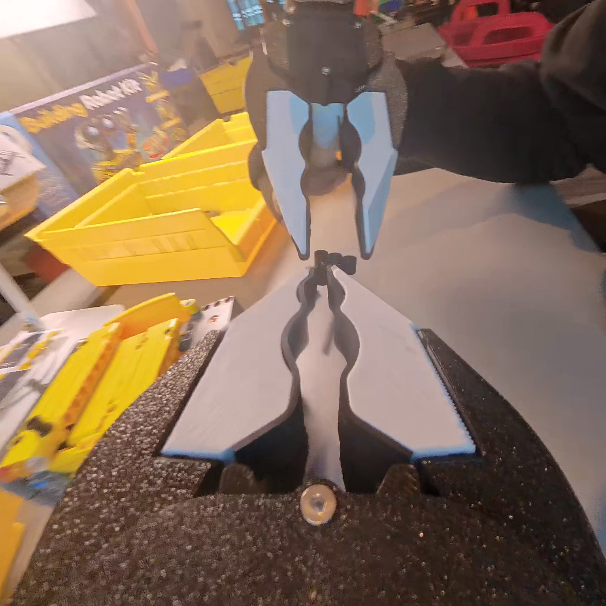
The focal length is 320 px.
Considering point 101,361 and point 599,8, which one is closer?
point 101,361

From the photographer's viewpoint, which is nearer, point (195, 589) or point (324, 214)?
point (195, 589)

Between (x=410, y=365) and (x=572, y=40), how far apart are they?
1.118 ft

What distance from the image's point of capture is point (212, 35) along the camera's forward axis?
3.327 metres

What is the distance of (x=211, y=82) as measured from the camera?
946 mm

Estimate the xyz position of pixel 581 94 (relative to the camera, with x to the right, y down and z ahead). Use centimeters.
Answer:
(23.2, -17.2, 24.4)

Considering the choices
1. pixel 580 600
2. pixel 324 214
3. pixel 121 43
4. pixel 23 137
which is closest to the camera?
pixel 580 600

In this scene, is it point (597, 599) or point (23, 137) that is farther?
point (23, 137)

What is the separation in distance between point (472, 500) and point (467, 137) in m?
0.327

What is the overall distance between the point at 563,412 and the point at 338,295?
17.8 centimetres

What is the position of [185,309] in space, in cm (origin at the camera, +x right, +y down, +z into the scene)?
(-7.6, 0.5, 22.0)

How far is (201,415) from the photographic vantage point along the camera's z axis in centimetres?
7.3

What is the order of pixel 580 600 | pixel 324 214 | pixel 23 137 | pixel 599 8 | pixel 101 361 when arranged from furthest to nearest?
pixel 23 137 > pixel 324 214 > pixel 599 8 > pixel 101 361 > pixel 580 600

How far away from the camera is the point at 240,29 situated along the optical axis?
4.007 metres

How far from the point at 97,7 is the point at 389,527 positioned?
83.9 centimetres

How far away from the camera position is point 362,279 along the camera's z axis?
0.339 meters

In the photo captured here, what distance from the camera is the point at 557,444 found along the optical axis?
17.4 centimetres

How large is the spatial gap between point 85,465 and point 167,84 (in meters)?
0.758

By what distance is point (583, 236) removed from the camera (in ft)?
0.921

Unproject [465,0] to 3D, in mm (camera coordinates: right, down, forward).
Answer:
(556, -1019, 1029)

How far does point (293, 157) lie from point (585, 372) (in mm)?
232

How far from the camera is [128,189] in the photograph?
57.5 centimetres

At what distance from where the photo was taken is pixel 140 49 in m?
0.619
